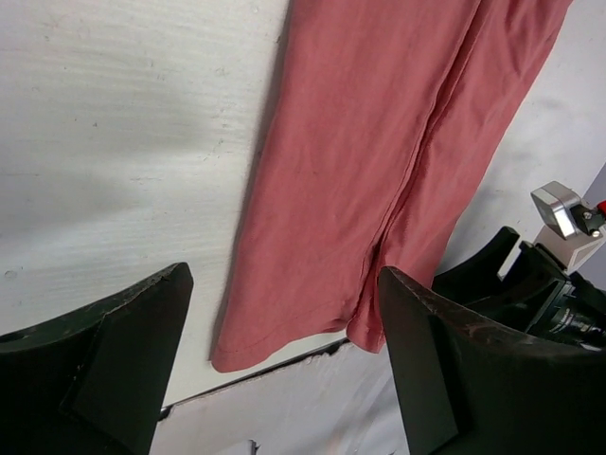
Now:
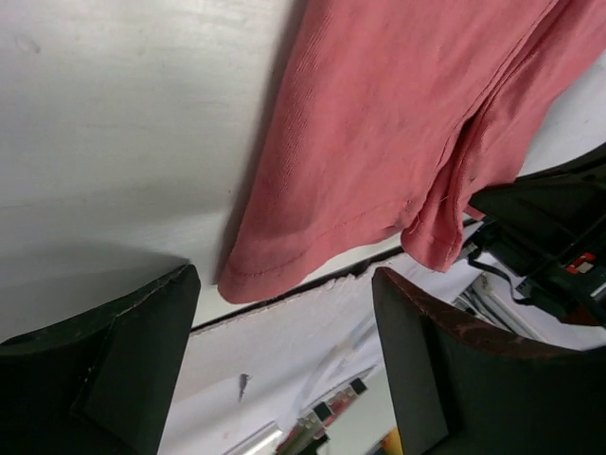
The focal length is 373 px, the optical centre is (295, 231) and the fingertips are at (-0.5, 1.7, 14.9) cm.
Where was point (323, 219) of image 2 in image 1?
[277, 315]
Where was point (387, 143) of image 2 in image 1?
[315, 268]
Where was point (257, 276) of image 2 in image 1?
[234, 353]
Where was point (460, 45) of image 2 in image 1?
[349, 212]
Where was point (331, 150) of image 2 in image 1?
[275, 276]
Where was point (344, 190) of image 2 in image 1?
[290, 297]
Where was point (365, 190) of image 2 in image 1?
[309, 296]
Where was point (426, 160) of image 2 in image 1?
[351, 273]
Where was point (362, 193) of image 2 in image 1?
[306, 298]
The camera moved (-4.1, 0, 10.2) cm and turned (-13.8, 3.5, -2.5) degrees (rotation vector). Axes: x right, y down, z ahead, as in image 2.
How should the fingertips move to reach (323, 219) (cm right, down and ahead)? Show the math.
In image 1: (277, 315)
Lens distortion: small
Corrected for the turn = (277, 315) rotated by (13.8, -3.5, 2.5) degrees = (253, 223)
Disparity in x = 253 - 323 = -70 px
Pixels from centre = 253 - 295 = -42 px
Depth = (focal length · move right - pixels from centre · move ahead) / disparity = (373 · (-4.1) - (-42) · 10.2) / (-70) = (-1529.3 - (-428.4)) / (-70) = -1100.9 / (-70) = 15.7 cm
Right of the camera = (x - centre x) · depth / focal length = (323 - 295) · 15.7 / 373 = 1.2 cm
Down from the camera = (y - centre y) · depth / focal length = (219 - 231) · 15.7 / 373 = -0.5 cm
Offset = (right, down, depth) - fingertips = (1.2, -0.5, 15.7) - (-0.5, 1.7, 14.9) = (1.7, -2.2, 0.8) cm
Is that point where the fingertips would close? no
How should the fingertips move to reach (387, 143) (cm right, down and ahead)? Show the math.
In image 1: (315, 268)
Lens distortion: small
Corrected for the turn = (315, 268) rotated by (13.8, -3.5, 2.5) degrees = (292, 178)
Disparity in x = 292 - 387 = -95 px
Pixels from centre = 292 - 295 = -3 px
Depth = (focal length · move right - pixels from centre · move ahead) / disparity = (373 · (-4.1) - (-3) · 10.2) / (-95) = (-1529.3 - (-30.6)) / (-95) = -1498.7 / (-95) = 15.8 cm
Right of the camera = (x - centre x) · depth / focal length = (387 - 295) · 15.8 / 373 = 3.9 cm
Down from the camera = (y - centre y) · depth / focal length = (143 - 231) · 15.8 / 373 = -3.7 cm
Offset = (right, down, depth) - fingertips = (3.9, -3.7, 15.8) - (-0.5, 1.7, 14.9) = (4.4, -5.4, 0.9) cm
Is that point where the fingertips would close? no
